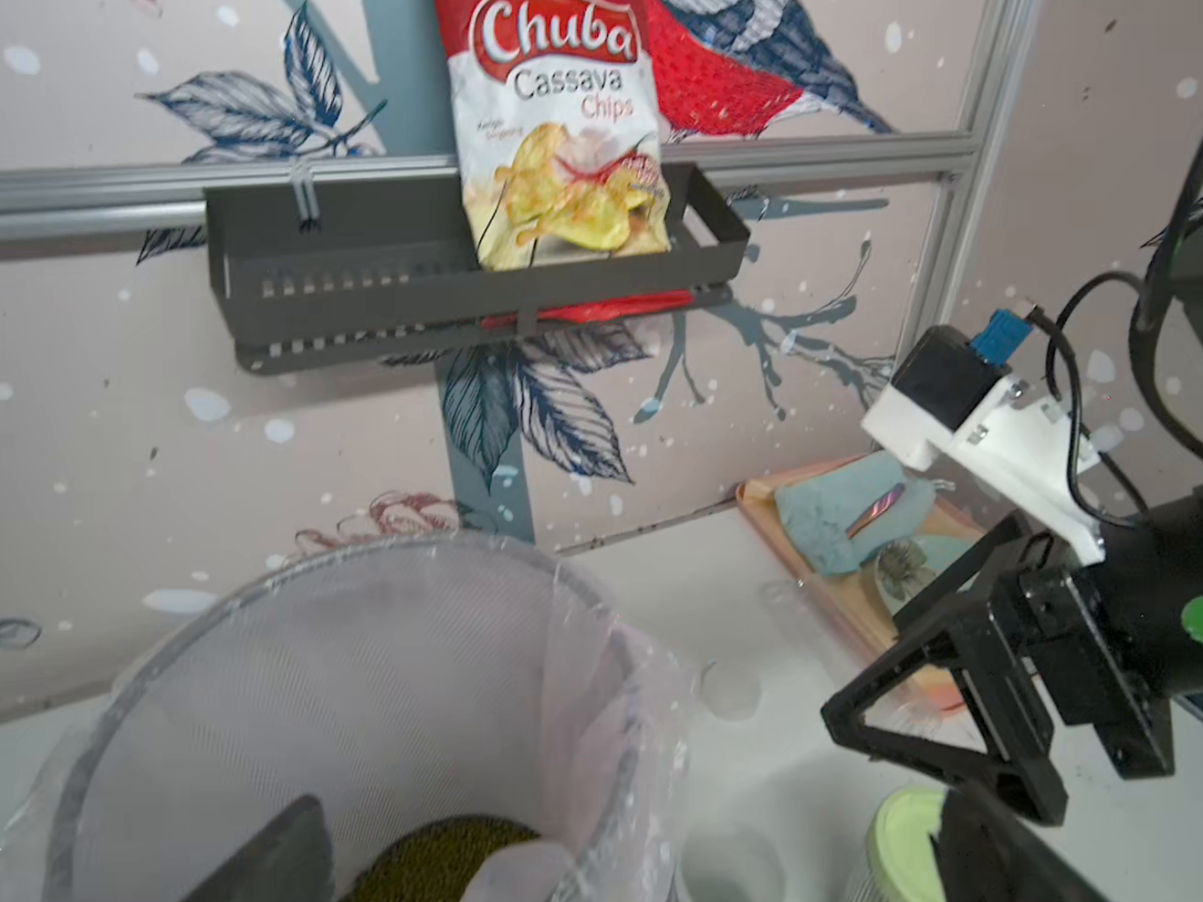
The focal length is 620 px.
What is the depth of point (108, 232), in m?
0.47
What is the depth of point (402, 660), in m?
0.39
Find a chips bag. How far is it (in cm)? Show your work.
Location: (540, 25)
Endpoints: (453, 105), (653, 82)
Span in the image = √((653 - 453)² + (105 - 82)²) = 201 px
Actual span ≈ 16.0 cm
Distance from the camera = focal length × actual span / span in the image = 620 × 16.0 / 201 = 49.4 cm
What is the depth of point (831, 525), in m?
0.79
